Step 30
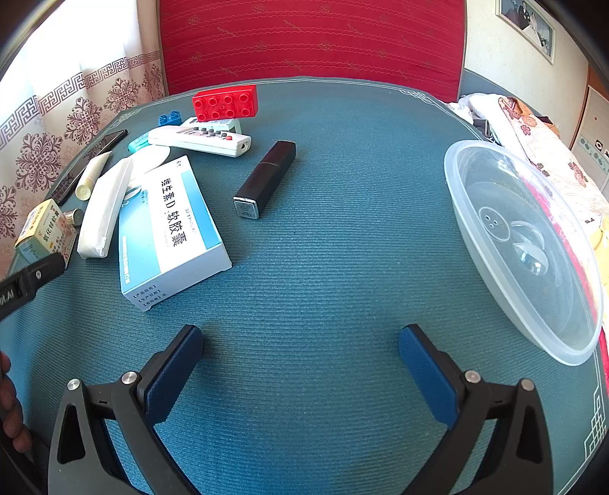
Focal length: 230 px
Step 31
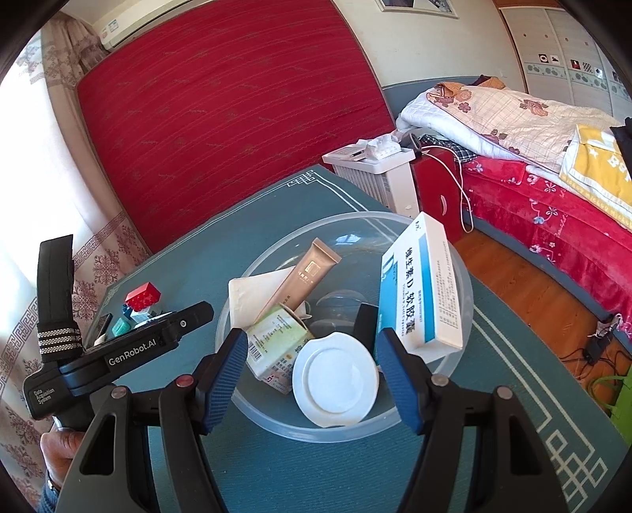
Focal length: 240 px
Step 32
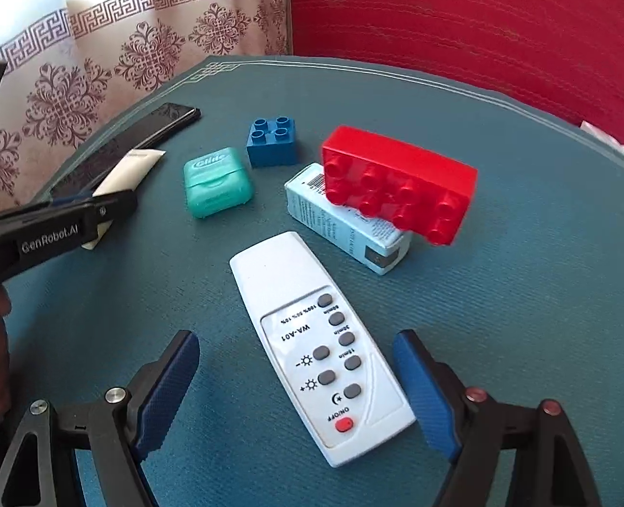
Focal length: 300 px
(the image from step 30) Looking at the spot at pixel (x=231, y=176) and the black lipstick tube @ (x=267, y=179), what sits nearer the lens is the black lipstick tube @ (x=267, y=179).
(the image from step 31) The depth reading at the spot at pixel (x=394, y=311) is 15 cm.
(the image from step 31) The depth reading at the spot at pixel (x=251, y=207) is 54 cm.
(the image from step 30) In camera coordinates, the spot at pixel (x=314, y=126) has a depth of 23 cm.
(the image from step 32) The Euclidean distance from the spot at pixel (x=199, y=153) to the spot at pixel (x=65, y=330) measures 17 cm.
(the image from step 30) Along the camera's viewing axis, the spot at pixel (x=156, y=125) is 27 cm out.
